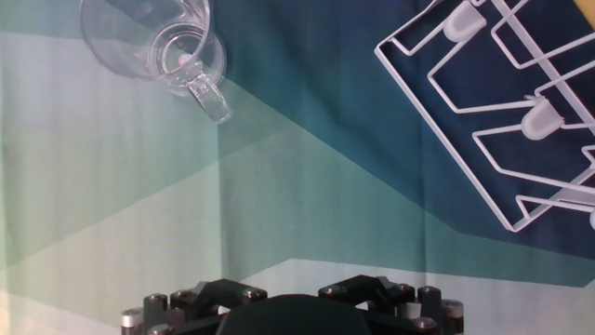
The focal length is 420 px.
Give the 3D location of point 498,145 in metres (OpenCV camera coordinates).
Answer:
(0.203, -0.018, 0.432)

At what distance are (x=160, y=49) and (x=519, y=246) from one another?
1.367 feet

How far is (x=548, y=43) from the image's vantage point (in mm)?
433

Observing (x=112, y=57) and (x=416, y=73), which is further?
(x=416, y=73)

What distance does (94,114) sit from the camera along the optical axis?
422 millimetres

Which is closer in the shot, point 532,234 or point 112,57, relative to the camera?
point 112,57

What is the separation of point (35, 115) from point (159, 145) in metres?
0.125

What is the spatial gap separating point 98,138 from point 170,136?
0.235ft

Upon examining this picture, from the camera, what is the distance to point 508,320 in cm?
43.6

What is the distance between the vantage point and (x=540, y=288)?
437mm

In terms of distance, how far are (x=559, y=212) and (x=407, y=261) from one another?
0.165 m

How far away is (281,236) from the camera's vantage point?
1.405 feet

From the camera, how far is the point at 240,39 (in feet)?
1.395

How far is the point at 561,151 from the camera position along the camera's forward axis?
0.434 m

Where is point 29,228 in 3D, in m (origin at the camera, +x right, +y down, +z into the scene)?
(-0.270, 0.065, 0.420)

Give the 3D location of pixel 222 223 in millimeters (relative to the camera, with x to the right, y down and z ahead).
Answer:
(-79, 61, 426)

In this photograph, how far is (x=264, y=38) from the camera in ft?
1.397

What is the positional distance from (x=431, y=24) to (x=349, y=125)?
0.433ft

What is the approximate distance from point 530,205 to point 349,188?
0.187 metres

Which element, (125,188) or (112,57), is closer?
(112,57)

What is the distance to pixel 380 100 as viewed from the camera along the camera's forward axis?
1.410 ft
